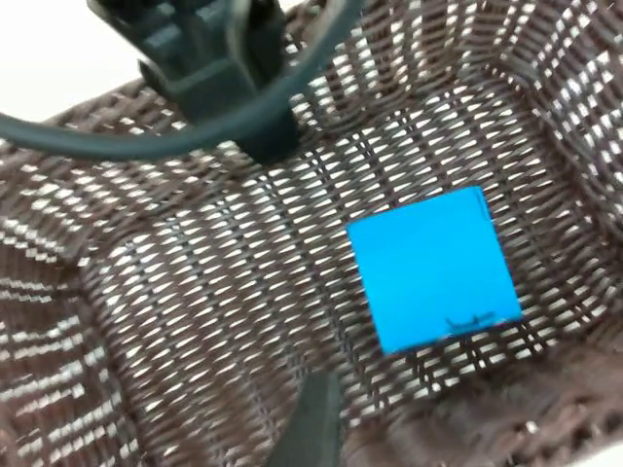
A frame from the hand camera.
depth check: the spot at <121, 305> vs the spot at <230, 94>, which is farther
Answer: spot at <121, 305>
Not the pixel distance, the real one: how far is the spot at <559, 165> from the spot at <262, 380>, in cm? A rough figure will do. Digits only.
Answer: 20
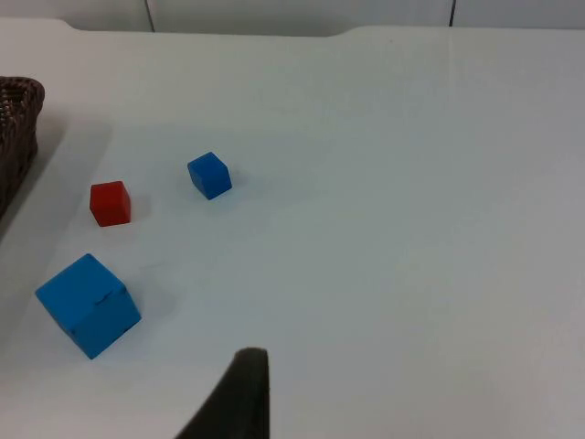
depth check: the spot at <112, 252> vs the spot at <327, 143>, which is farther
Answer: spot at <327, 143>
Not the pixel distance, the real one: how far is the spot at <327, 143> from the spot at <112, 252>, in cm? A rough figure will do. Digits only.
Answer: 24
